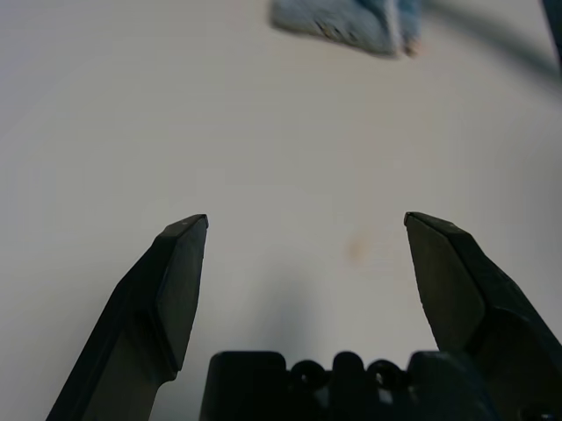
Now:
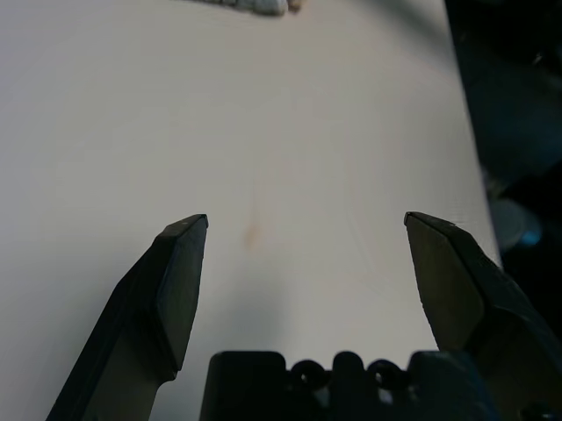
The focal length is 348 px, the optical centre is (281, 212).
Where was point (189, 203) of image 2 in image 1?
[291, 226]
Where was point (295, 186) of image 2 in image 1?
[391, 221]
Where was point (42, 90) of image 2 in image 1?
[176, 117]
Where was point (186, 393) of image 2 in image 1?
hidden
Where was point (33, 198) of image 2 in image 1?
[162, 206]
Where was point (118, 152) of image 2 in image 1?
[233, 173]
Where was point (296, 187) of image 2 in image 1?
[392, 221]
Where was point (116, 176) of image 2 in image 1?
[229, 194]
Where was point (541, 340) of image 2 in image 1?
on the gripper
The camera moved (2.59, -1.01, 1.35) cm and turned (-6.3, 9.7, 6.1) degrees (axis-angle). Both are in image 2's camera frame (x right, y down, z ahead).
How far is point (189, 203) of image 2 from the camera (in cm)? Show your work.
Match in image 1: (291, 226)
Lens distortion: small
Corrected for the turn = (291, 226) rotated by (6.3, -9.7, -6.1) degrees = (231, 190)
Shift in x = 231 - 189 = 42 px
Pixels from centre = 231 - 281 = -50 px
Depth = (focal length · move right - pixels from centre · move ahead) / shift = (348 · 2.59 - (-50) · 1.35) / 42 = (901.32 - (-67.5)) / 42 = 968.82 / 42 = 23.1 cm
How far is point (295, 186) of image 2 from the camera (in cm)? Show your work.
Match in image 1: (391, 221)
Lens distortion: small
Corrected for the turn = (391, 221) rotated by (6.3, -9.7, -6.1) degrees = (328, 175)
Shift in x = 328 - 295 = 33 px
Pixels from centre = 328 - 281 = 47 px
Depth = (focal length · move right - pixels from centre · move ahead) / shift = (348 · 2.59 - 47 · 1.35) / 33 = (901.32 - 63.45) / 33 = 837.87 / 33 = 25.4 cm
